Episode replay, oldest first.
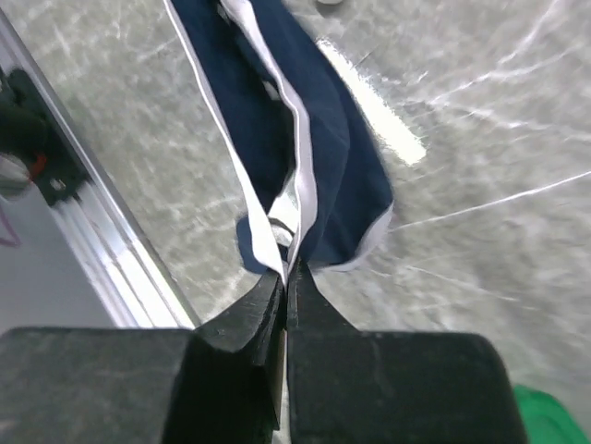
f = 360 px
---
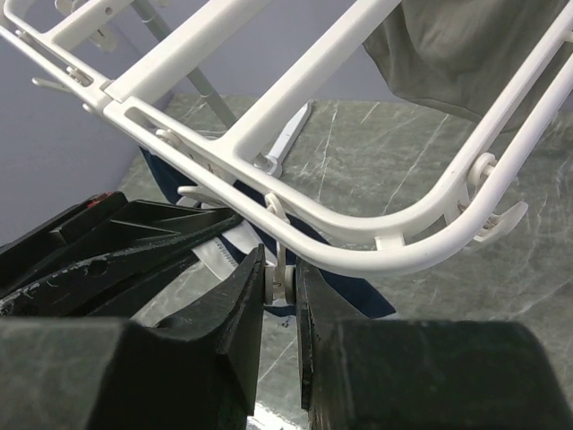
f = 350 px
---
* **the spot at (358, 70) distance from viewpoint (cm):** 69.0
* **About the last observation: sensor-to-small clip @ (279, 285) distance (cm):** 13.4
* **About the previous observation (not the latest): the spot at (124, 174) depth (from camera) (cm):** 43.4
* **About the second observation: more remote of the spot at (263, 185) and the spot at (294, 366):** spot at (294, 366)
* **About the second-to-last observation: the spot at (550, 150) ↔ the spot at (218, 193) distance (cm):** 31.2
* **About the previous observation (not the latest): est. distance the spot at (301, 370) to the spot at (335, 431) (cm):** 0.6
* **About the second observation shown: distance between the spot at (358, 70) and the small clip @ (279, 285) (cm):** 65.0
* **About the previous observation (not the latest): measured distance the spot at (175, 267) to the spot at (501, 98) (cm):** 36.4
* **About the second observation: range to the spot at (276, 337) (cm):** 59.3
